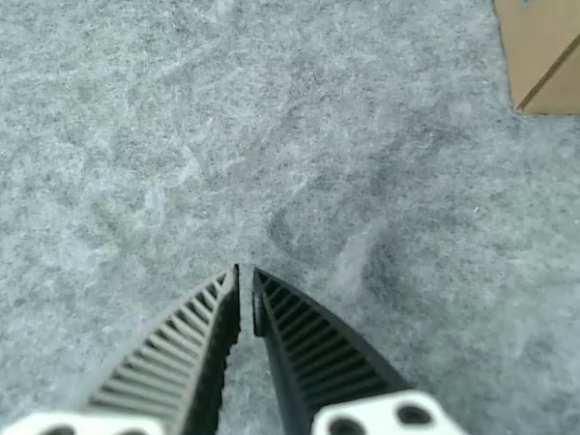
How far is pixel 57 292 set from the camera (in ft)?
0.506

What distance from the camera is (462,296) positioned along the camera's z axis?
149 millimetres

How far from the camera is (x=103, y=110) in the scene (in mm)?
179

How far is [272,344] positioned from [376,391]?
30 millimetres

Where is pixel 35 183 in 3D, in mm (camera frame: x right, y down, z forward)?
(-98, -13, 168)

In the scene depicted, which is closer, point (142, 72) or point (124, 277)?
point (124, 277)

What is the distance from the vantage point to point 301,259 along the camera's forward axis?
154 millimetres

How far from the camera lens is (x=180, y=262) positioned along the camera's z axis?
155mm

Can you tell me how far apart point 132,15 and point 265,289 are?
0.146 meters

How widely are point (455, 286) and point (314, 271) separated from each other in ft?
0.160

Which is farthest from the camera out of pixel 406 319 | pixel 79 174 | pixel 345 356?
pixel 79 174

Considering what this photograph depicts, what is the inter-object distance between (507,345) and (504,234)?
3.9 centimetres

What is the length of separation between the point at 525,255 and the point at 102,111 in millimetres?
170

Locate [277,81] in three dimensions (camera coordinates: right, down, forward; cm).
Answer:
(-0.5, -5.7, 18.2)

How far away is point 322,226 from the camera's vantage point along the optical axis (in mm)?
159

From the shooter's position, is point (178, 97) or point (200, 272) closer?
point (200, 272)

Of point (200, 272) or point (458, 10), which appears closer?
point (200, 272)

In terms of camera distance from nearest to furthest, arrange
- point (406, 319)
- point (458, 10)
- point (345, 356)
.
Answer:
point (345, 356) → point (406, 319) → point (458, 10)

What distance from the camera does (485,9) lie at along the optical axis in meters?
0.191

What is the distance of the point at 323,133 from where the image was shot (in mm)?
173

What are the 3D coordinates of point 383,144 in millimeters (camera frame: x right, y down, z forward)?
(36, -28, 171)

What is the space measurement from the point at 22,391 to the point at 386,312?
0.124m

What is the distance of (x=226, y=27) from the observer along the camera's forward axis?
0.193m
